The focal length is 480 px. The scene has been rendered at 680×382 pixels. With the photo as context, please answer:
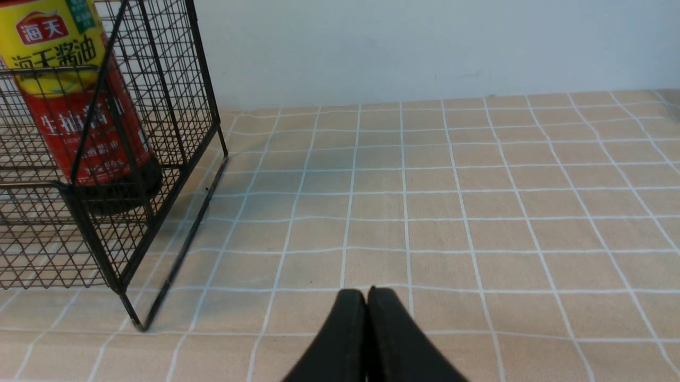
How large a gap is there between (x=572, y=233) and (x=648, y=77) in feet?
1.051

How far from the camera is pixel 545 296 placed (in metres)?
0.322

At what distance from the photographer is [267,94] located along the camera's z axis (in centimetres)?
60.8

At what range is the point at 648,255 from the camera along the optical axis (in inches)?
13.68

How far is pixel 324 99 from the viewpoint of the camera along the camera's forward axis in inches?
23.98

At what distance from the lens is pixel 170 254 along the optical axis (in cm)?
38.9

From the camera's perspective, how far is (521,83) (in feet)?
1.920

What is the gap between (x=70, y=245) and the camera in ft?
1.341

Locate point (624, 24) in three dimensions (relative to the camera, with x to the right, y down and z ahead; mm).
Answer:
(306, -196, 539)

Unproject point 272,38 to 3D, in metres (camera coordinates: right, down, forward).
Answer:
(-0.090, -0.188, 0.565)

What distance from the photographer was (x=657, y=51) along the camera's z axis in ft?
1.821

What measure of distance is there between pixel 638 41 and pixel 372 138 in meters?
0.323

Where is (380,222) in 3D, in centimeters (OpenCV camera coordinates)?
(2.6, 1.9, 40.4)

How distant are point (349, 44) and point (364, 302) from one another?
0.502 meters

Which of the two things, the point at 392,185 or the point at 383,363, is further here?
the point at 392,185

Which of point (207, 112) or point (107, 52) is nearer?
point (107, 52)

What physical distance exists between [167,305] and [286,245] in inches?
3.83

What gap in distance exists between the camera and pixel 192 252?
390 mm

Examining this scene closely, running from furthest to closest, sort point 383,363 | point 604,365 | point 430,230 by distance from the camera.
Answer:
point 430,230 → point 604,365 → point 383,363

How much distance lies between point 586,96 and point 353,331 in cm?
57.6

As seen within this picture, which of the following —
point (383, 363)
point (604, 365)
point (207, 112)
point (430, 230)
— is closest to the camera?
point (383, 363)

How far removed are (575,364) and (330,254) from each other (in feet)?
0.596

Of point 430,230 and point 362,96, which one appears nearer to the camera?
point 430,230
